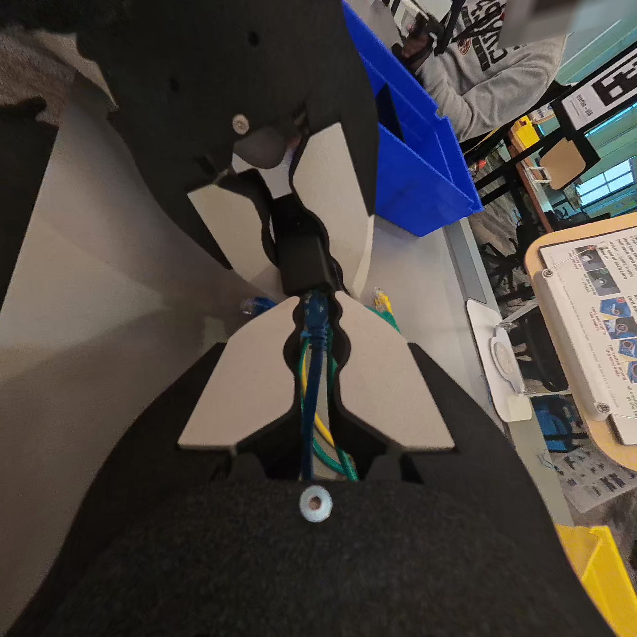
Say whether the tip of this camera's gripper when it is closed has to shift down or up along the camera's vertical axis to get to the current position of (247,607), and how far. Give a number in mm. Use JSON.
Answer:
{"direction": "down", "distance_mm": 51}

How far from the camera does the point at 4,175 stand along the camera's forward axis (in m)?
0.165

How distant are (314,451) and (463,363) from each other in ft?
1.057

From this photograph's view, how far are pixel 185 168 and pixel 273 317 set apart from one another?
0.071 meters

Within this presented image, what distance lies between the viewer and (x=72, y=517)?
130 millimetres

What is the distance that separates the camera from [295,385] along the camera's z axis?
0.258ft

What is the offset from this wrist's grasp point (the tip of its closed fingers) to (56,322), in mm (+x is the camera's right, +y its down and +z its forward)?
(-146, 12, 6)

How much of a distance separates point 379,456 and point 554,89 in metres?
1.624

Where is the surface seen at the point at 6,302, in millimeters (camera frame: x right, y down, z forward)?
(-164, -8, 141)

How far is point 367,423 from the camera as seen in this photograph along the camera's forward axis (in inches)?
2.66

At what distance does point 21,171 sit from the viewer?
0.556 ft

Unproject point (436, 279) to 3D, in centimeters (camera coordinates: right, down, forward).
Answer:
(20.9, -6.9, 47.4)

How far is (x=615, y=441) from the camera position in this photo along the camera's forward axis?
33.2 cm

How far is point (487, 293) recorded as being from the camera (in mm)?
617

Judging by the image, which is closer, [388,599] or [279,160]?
[388,599]

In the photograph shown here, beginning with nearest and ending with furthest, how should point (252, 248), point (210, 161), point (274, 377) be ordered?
1. point (274, 377)
2. point (210, 161)
3. point (252, 248)

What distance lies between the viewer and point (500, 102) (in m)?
0.941

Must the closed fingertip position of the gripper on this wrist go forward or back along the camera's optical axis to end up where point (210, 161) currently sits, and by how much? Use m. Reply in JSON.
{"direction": "back", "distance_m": 0.035}

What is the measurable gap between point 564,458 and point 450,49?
2.403 m

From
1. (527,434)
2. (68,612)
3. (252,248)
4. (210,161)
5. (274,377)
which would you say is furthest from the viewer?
(527,434)

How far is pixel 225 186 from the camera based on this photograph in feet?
0.381

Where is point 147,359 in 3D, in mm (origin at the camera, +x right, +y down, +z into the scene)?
(-109, 26, 170)

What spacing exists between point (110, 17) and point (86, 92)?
0.188m

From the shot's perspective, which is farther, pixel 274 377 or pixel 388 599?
pixel 274 377

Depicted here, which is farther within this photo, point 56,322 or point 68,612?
point 56,322

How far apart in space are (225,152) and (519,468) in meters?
0.138

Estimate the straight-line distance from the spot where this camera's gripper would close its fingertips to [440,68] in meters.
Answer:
1.168
